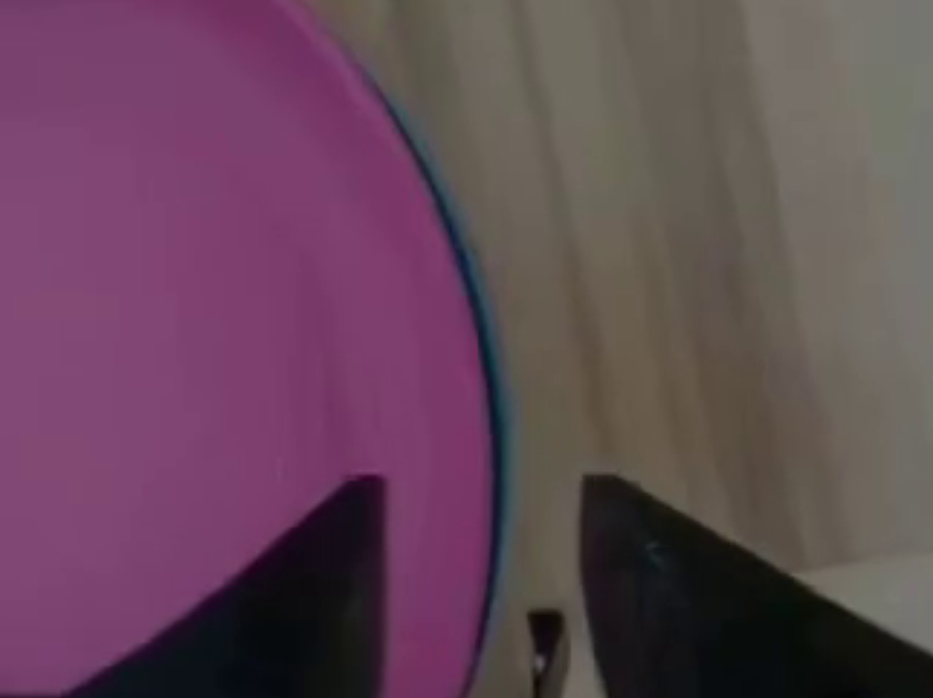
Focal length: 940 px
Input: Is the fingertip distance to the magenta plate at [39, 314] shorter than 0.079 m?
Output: No.
